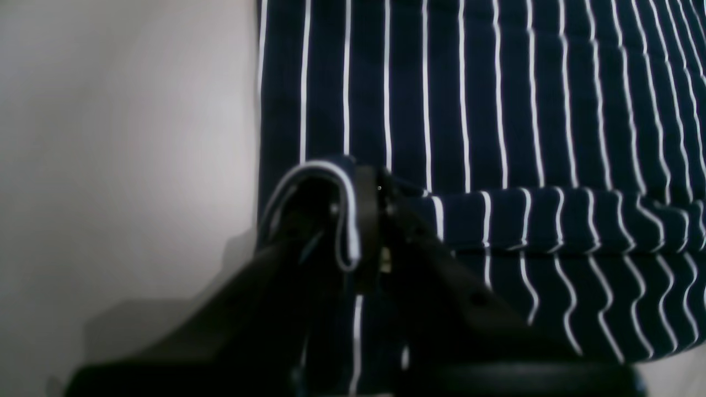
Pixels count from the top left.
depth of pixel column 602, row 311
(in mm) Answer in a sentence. Pixel column 602, row 311 appears at a camera distance of 188 millimetres.
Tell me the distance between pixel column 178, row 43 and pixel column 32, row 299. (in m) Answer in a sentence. The direct distance between pixel column 178, row 43 and pixel column 32, row 299 works out to 0.159 metres.
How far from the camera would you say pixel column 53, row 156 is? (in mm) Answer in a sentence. The range from the camera to pixel column 53, row 156 is 161 millimetres.
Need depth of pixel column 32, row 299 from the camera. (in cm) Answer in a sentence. Looking through the camera, pixel column 32, row 299 is about 15.0 centimetres away.
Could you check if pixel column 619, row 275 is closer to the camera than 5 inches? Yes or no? No
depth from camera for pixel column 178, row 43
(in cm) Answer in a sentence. In camera coordinates, pixel column 178, row 43 has a depth of 17.8 centimetres.
